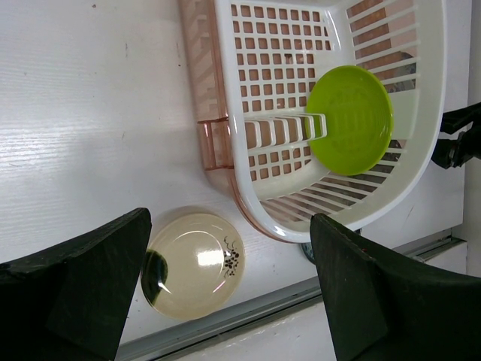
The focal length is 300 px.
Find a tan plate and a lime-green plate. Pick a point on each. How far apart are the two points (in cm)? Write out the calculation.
Tan plate: at (192, 263), depth: about 41.9 cm
Lime-green plate: at (349, 120), depth: about 41.6 cm
Difference across the image: about 30.1 cm
Depth difference = 41.9 - 41.6 = 0.3 cm
Straight-line distance = sqrt(difference across the image^2 + depth difference^2) = sqrt(30.1^2 + 0.3^2) = 30.1 cm
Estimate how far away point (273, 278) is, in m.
0.497
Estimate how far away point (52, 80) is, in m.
0.328
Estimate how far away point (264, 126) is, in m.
0.399
